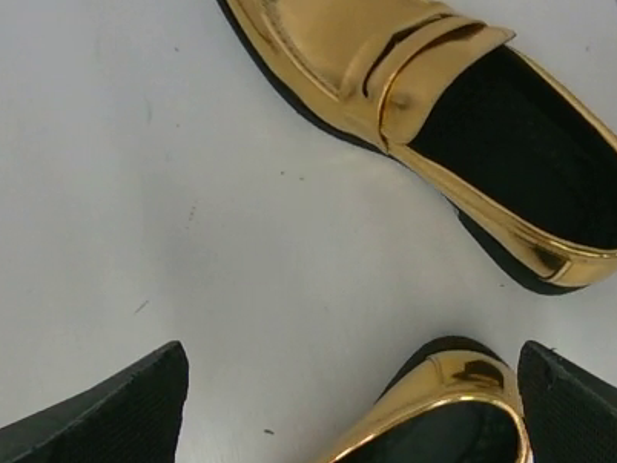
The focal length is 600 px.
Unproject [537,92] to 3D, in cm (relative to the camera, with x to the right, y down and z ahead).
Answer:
(10.7, -6.5, 27.6)

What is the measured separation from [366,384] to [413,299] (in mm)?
57

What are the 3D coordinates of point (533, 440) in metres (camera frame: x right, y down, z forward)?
(0.051, 0.048, 0.130)

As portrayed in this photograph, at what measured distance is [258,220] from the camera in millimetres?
365

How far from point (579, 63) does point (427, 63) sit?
14.0 centimetres

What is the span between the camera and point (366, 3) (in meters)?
0.314

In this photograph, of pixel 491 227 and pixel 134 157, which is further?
pixel 134 157

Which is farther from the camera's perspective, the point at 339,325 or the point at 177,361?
the point at 339,325

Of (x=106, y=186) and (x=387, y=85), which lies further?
(x=106, y=186)

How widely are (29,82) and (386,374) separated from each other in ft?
0.931

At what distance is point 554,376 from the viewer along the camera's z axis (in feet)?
0.379

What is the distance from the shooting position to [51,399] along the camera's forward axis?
36.1 cm

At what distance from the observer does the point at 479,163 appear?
11.28 inches

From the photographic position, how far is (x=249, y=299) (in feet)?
1.176

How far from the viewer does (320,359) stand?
0.349 meters

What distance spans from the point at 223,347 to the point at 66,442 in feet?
0.885

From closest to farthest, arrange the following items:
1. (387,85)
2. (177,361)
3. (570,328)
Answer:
1. (177,361)
2. (387,85)
3. (570,328)

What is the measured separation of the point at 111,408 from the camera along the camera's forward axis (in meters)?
0.104

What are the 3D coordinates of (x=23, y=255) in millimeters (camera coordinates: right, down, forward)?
(-172, 15, 376)

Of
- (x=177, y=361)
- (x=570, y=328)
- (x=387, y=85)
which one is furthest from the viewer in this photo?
(x=570, y=328)

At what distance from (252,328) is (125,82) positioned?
0.564 ft

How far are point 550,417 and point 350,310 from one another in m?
0.236

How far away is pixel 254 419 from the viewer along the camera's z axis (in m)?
0.348
